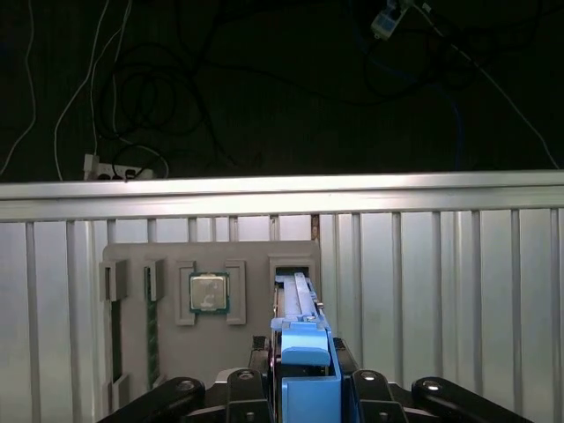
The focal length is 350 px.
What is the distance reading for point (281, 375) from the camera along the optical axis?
12.6 cm

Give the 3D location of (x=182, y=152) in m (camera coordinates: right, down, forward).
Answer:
(-0.330, -0.211, 1.160)

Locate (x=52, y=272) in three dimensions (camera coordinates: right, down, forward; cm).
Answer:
(-22.5, 5.5, 33.7)

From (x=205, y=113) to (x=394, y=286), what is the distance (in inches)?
38.74

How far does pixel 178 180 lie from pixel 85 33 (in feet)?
3.779

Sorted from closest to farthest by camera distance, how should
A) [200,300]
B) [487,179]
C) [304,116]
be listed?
[200,300]
[487,179]
[304,116]

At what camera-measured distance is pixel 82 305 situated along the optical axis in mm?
339

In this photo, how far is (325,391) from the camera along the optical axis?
118 millimetres

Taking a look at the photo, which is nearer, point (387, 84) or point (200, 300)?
point (200, 300)

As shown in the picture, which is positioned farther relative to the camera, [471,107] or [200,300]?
[471,107]

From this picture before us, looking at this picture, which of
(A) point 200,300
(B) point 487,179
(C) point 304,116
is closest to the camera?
(A) point 200,300

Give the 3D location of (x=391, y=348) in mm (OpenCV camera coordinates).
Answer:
(109, 131, 344)

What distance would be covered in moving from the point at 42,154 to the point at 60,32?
0.416 metres

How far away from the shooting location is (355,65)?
45.86 inches

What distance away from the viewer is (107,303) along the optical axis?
319mm

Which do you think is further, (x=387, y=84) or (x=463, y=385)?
(x=387, y=84)

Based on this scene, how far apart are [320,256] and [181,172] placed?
0.918m

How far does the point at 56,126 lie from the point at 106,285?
1.108 metres

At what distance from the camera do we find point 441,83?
3.849 feet

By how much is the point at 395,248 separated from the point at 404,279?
1.28 inches

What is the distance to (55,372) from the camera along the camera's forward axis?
33.9cm

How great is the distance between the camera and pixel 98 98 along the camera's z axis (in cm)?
116.0

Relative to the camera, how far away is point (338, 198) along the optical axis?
341 millimetres
